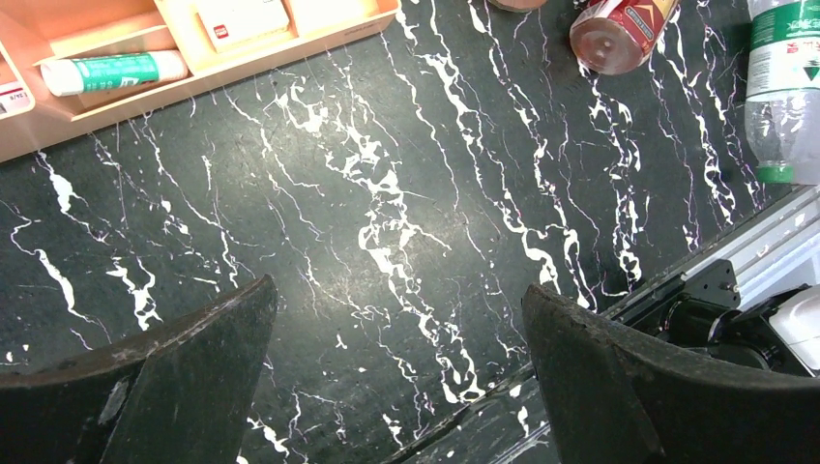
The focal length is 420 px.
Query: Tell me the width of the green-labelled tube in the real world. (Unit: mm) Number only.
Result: 20
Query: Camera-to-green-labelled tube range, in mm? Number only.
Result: 257
